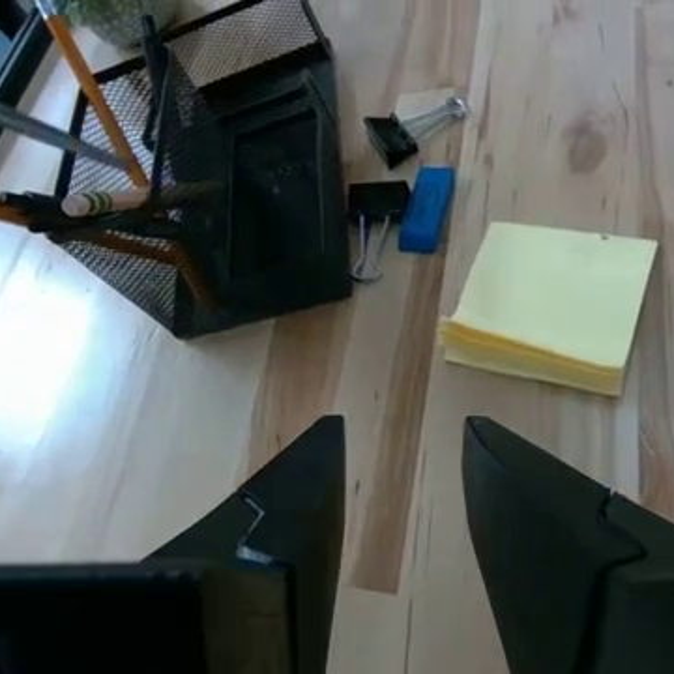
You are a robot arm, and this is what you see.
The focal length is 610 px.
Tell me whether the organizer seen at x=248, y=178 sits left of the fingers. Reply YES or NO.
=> YES
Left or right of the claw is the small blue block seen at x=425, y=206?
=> right
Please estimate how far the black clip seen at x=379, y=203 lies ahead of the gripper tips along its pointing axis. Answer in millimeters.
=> ~233 millimeters
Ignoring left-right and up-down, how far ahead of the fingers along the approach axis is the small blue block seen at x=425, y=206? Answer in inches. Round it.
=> ~9 inches
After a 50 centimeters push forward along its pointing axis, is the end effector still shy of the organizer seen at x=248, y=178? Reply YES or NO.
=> NO
